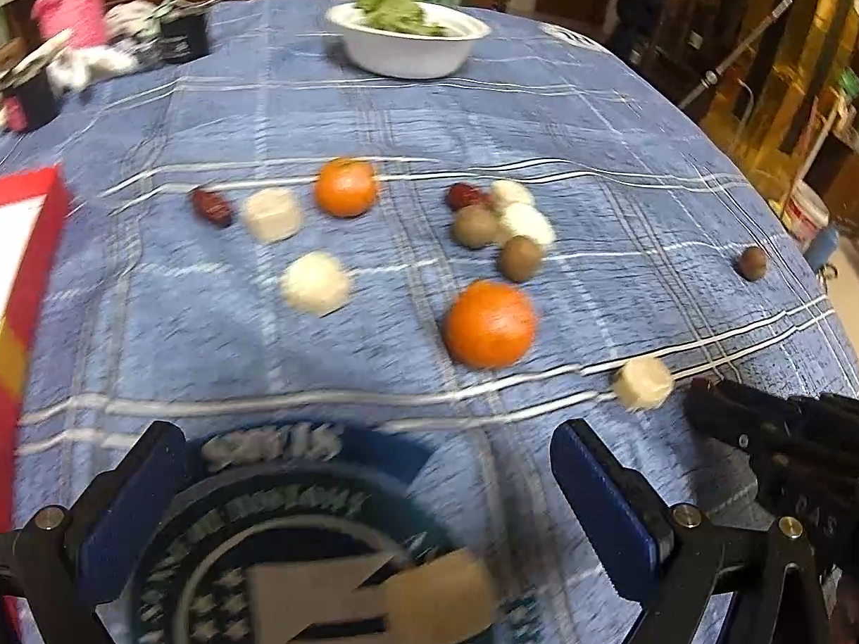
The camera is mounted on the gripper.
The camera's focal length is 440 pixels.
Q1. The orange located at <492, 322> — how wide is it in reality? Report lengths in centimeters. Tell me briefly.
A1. 3.6cm or so.

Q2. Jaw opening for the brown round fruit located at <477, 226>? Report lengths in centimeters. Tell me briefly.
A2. It measures about 2.3cm.

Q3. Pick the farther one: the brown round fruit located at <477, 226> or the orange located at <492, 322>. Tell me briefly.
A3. The brown round fruit is deeper.

